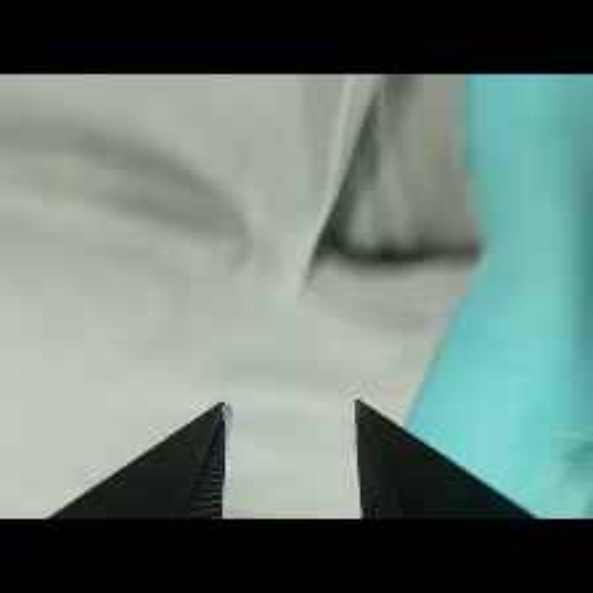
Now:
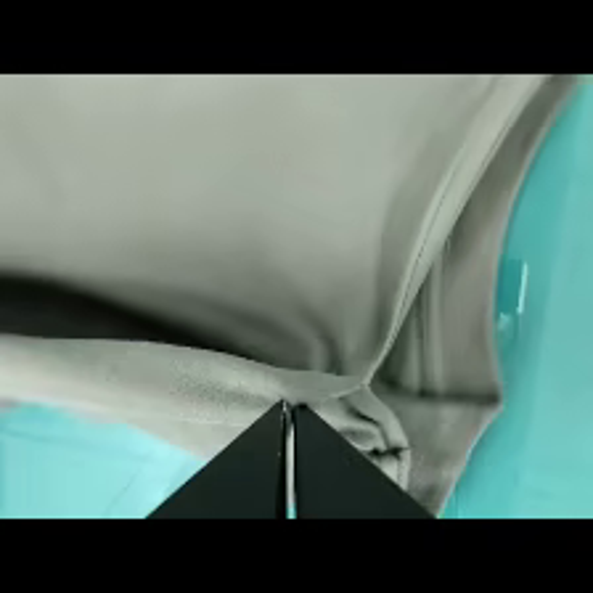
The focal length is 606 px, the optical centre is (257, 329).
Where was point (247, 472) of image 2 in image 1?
on the gripper
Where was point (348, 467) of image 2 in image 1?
on the gripper
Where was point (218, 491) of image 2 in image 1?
on the gripper
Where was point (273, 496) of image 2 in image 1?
on the gripper
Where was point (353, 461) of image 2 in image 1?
on the gripper
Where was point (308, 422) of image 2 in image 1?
on the gripper
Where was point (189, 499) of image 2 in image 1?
on the gripper
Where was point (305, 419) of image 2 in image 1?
on the gripper
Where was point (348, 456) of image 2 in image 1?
on the gripper
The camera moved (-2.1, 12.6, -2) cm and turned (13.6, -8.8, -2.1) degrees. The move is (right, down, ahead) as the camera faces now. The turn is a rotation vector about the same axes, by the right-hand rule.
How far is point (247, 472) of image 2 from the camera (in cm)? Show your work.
Match in image 1: it moves with the camera, so can't triangulate
Depth by eye ≈ 12.2 cm
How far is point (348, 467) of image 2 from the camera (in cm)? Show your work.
Match in image 1: it moves with the camera, so can't triangulate
Depth by eye ≈ 12.5 cm
